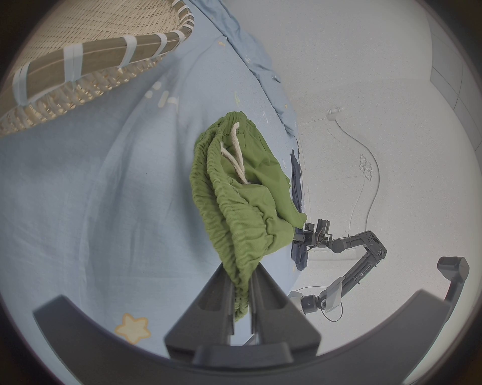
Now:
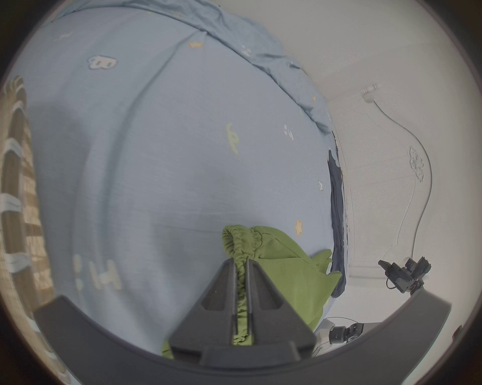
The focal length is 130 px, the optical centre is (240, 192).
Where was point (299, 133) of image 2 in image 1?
[271, 122]
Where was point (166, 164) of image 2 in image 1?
[210, 88]
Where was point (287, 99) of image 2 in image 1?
[266, 99]
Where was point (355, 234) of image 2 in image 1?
[312, 222]
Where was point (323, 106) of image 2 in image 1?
[292, 114]
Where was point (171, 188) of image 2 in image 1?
[211, 98]
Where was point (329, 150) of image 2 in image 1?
[292, 149]
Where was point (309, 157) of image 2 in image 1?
[277, 140]
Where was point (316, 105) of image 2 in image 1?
[286, 111]
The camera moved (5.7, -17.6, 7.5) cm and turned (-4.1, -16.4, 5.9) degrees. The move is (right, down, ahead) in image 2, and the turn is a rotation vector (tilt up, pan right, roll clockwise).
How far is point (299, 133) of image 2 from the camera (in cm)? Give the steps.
Match in image 1: (271, 122)
Lens distortion: too large to triangulate
Depth by eye ≈ 36.9 cm
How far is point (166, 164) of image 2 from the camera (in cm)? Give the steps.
Match in image 1: (210, 88)
Lens distortion: too large to triangulate
Depth by eye ≈ 12.2 cm
